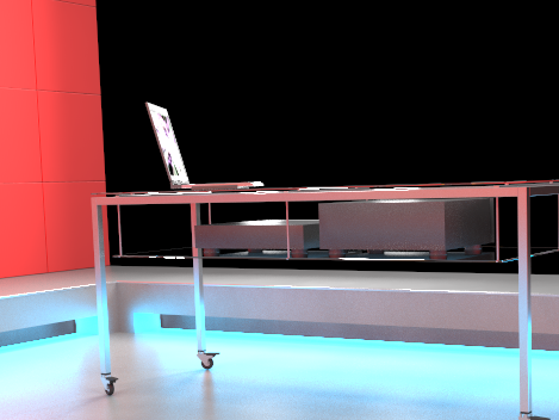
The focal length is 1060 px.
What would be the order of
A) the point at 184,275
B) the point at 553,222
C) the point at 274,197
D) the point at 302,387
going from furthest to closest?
the point at 184,275
the point at 553,222
the point at 302,387
the point at 274,197

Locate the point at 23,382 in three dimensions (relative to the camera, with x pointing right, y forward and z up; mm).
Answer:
(-950, 3939, -641)

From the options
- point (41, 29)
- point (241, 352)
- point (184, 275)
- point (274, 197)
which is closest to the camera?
point (274, 197)

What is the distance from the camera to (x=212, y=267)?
591cm

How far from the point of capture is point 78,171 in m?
6.16

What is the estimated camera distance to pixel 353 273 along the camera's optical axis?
17.1 feet

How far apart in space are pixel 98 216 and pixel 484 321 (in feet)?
5.15

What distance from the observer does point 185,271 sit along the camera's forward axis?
5.73 meters

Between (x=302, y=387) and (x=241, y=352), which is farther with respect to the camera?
(x=241, y=352)

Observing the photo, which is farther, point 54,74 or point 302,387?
point 54,74

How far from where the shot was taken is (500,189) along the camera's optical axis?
279 centimetres

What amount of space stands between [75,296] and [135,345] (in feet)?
1.43

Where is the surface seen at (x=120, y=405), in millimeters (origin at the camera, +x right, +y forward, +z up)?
(-518, 3446, -637)

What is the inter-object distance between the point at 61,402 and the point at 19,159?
254 cm

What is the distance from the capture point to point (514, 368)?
3.84 meters

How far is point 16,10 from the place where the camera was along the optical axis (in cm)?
582

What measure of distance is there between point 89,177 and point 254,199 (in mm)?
3169

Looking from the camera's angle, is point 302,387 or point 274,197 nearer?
point 274,197

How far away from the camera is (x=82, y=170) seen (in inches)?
244

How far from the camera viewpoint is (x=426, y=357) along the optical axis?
415cm

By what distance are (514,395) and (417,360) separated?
0.76 metres

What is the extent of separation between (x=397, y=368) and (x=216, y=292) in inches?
48.3

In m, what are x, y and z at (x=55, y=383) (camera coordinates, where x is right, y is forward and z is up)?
(-0.82, 3.89, -0.64)
